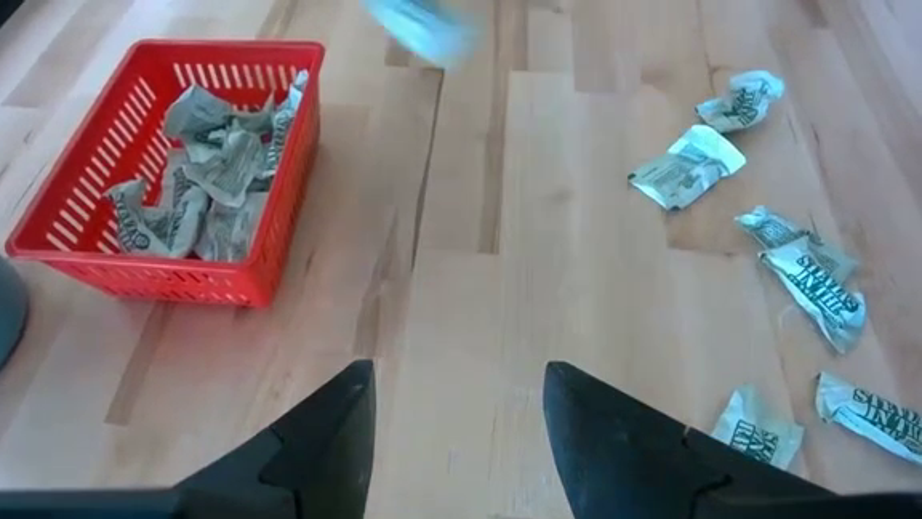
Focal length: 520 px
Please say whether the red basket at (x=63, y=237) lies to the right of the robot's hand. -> No.
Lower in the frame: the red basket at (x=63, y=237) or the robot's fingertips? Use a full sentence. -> In the frame, the robot's fingertips appear lower than the red basket at (x=63, y=237).
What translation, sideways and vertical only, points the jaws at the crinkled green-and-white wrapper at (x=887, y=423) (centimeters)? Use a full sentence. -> Depth aside, aligning with the crinkled green-and-white wrapper at (x=887, y=423) needs a move of 18.1 cm to the right and 6.5 cm down.
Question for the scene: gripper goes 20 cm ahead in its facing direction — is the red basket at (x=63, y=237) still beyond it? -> No.
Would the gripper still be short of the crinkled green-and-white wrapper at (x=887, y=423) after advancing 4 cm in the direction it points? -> Yes.
